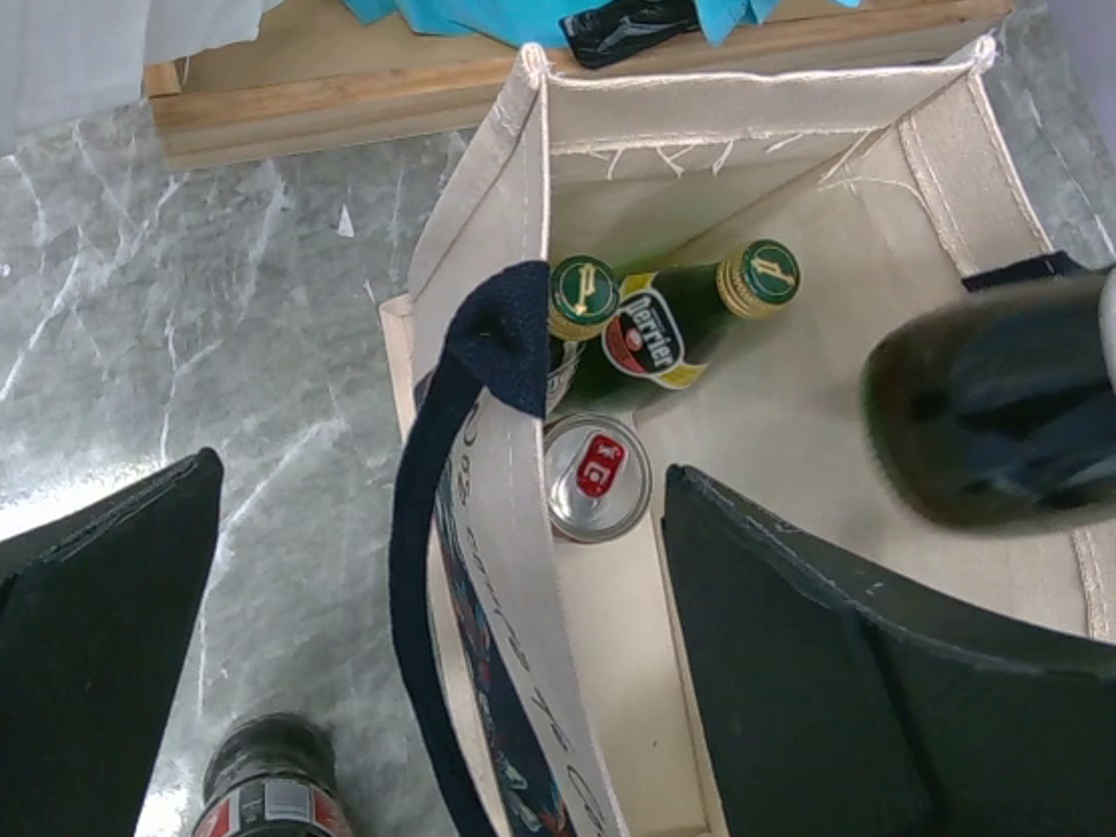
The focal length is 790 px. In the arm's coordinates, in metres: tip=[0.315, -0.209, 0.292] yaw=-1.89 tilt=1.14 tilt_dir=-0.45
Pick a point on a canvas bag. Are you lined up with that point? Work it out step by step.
Canvas bag: pixel (878, 171)
Spot straight below the gripper: (318, 540)
Offset right in the picture ~ 0.157 m
Offset up in the picture ~ 0.113 m
Picture right, in the arm's axes = (cos(yaw), sin(yaw)) = (cos(-1.89), sin(-1.89)) = (-0.314, -0.949)
Picture up, in the arm's axes = (-sin(yaw), cos(yaw)) = (0.949, -0.314)
Move = offset right * picture right + offset up * picture up = 0.157 * (-0.314, -0.949) + 0.113 * (0.949, -0.314) = (0.058, -0.184) m
Target = tip + move = (0.315, -0.209) + (0.058, -0.184) = (0.373, -0.393) m
Distance to move = sqrt(0.058**2 + (-0.184)**2) = 0.193 m
Lined up (within 0.02 m)? 0.193 >= 0.02, so no
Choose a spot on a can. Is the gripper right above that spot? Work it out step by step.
Can: pixel (597, 456)
Spot straight below the gripper: (318, 540)
Offset right in the picture ~ 0.097 m
Offset up in the picture ~ 0.030 m
Picture right, in the arm's axes = (cos(yaw), sin(yaw)) = (cos(-1.89), sin(-1.89)) = (-0.314, -0.949)
Picture up, in the arm's axes = (-sin(yaw), cos(yaw)) = (0.949, -0.314)
Move = offset right * picture right + offset up * picture up = 0.097 * (-0.314, -0.949) + 0.030 * (0.949, -0.314) = (-0.002, -0.101) m
Target = tip + move = (0.315, -0.209) + (-0.002, -0.101) = (0.313, -0.310) m
Distance to move = sqrt((-0.002)**2 + (-0.101)**2) = 0.101 m
Lined up (within 0.02 m)? 0.101 >= 0.02, so no
